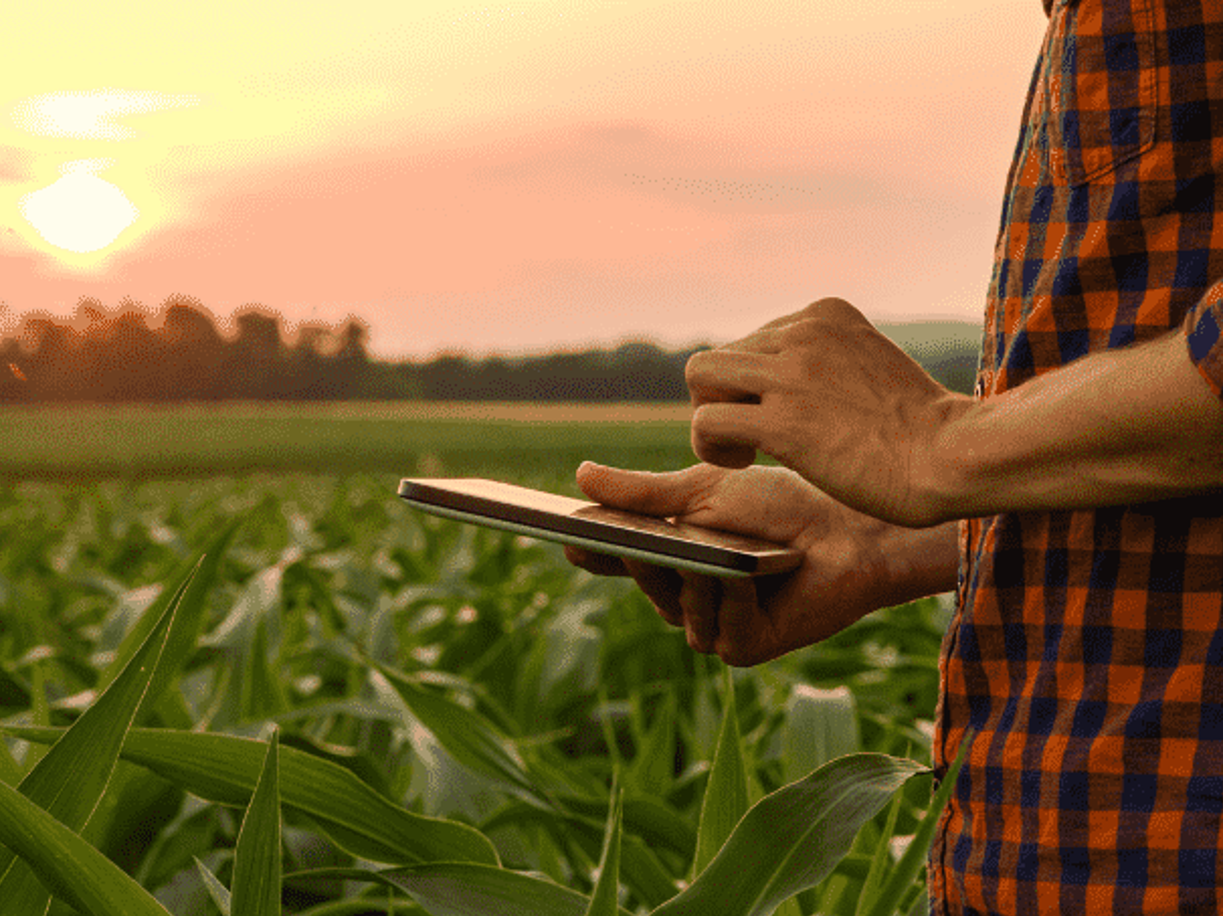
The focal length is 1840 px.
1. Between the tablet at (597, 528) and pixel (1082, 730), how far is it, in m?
0.257 m
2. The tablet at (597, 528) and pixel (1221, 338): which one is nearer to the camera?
pixel (1221, 338)
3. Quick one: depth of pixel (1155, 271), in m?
0.855 m
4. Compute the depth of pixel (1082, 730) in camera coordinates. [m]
0.869 m
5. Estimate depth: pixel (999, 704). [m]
0.916 m
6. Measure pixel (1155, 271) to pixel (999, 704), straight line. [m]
0.226 m
